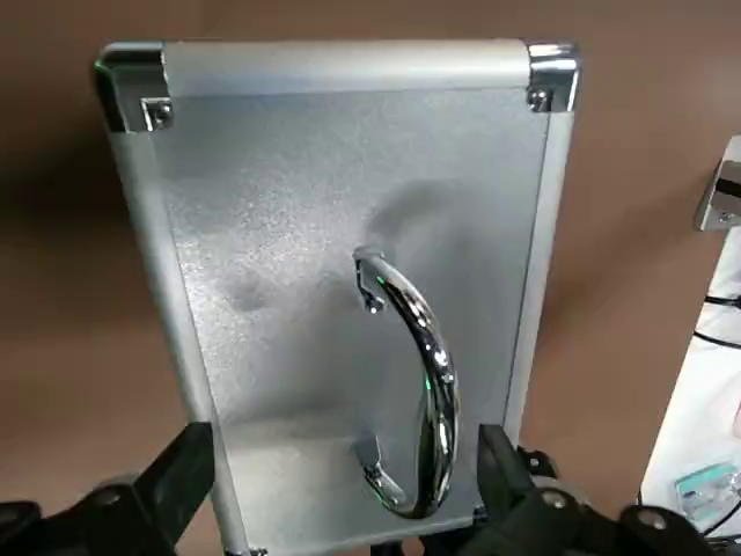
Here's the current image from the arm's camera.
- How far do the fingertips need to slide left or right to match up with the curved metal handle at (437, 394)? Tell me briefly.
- Estimate: 2.9 cm right.
